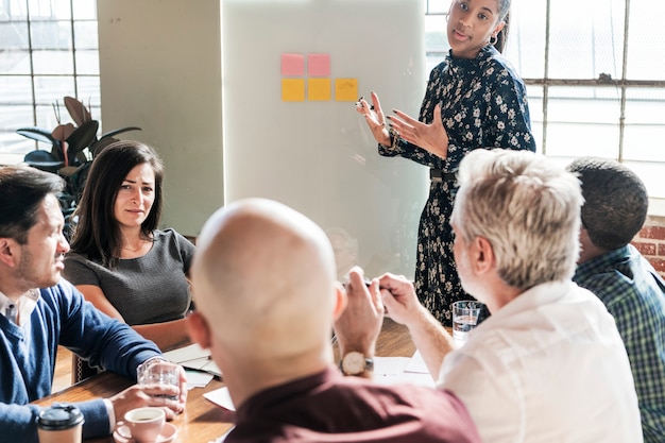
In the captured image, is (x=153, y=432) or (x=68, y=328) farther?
(x=68, y=328)

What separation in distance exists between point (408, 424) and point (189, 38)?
376 centimetres

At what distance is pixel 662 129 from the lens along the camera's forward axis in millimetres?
3941

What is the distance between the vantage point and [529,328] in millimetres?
1456

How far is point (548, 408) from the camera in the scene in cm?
137

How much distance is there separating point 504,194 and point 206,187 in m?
3.24

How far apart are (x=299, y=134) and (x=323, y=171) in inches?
9.2

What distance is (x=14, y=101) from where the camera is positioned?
18.1ft

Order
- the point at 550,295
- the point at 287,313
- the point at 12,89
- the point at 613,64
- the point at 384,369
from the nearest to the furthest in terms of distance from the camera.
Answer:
the point at 287,313 < the point at 550,295 < the point at 384,369 < the point at 613,64 < the point at 12,89

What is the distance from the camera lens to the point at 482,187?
1551 mm

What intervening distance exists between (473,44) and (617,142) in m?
1.09

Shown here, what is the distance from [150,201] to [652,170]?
239cm

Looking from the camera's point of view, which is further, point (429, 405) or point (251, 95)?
point (251, 95)

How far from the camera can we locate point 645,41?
390 centimetres

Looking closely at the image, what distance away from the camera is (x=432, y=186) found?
353 centimetres

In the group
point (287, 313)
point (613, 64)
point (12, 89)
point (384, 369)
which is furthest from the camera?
point (12, 89)

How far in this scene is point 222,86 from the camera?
4.50 m

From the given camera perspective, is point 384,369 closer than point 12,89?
Yes

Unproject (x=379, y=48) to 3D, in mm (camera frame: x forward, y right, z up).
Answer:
(4199, 237, 868)

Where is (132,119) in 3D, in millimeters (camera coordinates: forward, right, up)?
(4738, -1133, 577)

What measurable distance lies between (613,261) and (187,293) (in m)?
1.57

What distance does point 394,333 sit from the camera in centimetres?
249

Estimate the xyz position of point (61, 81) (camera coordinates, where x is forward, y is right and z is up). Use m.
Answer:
(5.34, -1.73, 0.89)
